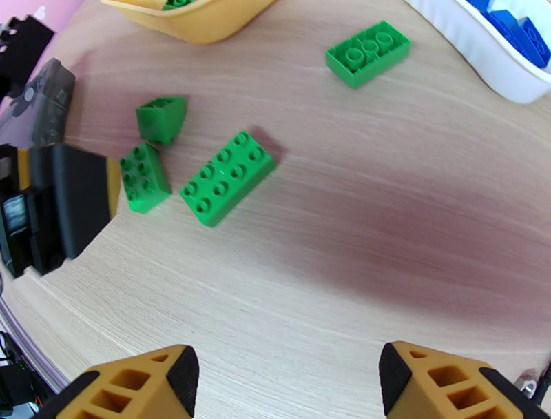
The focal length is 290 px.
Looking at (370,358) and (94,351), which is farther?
(94,351)

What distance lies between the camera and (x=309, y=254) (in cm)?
18.9

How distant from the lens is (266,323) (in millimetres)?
188

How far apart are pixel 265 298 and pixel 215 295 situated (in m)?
0.037

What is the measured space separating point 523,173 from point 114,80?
410 millimetres

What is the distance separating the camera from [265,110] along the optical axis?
210 millimetres

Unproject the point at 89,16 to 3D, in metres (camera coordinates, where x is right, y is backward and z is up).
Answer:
(-0.357, -0.320, 0.368)

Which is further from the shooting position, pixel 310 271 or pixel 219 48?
pixel 219 48

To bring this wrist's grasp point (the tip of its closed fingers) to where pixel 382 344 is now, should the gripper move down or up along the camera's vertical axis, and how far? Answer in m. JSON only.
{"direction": "down", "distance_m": 0.035}

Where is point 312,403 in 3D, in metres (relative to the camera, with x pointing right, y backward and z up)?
(0.020, -0.173, -0.131)

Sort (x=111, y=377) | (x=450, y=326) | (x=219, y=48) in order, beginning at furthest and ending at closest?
(x=219, y=48), (x=450, y=326), (x=111, y=377)

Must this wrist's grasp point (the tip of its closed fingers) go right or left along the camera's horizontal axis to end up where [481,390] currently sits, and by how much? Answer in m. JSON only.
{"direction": "right", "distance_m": 0.049}

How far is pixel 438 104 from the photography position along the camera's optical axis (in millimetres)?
185

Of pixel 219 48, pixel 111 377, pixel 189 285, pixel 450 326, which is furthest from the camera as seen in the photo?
pixel 219 48

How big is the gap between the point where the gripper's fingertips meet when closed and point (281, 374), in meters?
0.109

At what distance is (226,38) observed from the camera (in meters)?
0.231

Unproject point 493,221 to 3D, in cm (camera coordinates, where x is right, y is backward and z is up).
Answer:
(15.0, -16.6, -0.3)

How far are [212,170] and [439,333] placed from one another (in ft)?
0.624

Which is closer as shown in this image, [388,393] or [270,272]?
[388,393]

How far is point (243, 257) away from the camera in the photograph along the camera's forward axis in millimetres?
198

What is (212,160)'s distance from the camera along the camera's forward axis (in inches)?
7.58

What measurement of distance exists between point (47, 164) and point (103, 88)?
22.4 cm

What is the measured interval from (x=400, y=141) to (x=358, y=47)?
0.269 ft

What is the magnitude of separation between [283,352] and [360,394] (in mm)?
64

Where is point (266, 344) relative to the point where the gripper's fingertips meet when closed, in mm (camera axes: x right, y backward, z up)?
(-14, -96, -38)

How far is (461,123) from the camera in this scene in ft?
0.590

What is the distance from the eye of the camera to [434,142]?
0.599 feet
